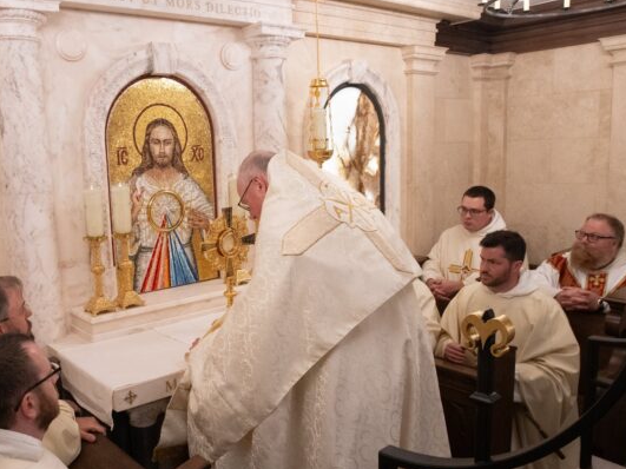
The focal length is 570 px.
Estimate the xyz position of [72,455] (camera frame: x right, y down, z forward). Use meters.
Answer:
(-1.11, 1.02, 2.48)

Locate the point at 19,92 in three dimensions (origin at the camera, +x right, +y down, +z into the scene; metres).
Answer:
(-2.00, -0.97, 3.66)

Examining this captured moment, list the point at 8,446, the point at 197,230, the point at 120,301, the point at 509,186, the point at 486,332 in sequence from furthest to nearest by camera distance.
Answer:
the point at 509,186 > the point at 197,230 > the point at 120,301 > the point at 8,446 > the point at 486,332

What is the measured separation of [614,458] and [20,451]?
12.8 feet

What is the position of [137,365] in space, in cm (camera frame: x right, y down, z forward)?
(-106, 79, 330)

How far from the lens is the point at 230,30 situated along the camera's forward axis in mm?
5076

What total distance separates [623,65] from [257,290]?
6.68 metres

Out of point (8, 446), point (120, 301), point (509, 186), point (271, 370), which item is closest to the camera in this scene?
point (8, 446)

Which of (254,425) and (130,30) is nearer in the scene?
(254,425)

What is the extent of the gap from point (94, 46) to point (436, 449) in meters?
3.60

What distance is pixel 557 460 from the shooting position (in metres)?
3.97

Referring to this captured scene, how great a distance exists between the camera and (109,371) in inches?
126

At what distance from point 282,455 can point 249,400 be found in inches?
14.6

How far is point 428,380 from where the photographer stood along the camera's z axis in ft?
9.45

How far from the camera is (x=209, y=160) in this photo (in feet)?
16.3

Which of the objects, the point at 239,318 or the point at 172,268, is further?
the point at 172,268

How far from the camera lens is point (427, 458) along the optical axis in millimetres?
1266

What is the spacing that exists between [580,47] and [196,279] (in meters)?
5.86

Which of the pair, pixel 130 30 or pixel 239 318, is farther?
pixel 130 30

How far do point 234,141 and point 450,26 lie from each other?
153 inches

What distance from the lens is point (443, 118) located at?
25.4 ft

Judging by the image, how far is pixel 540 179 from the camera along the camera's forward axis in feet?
27.0

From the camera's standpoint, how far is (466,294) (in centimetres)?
440
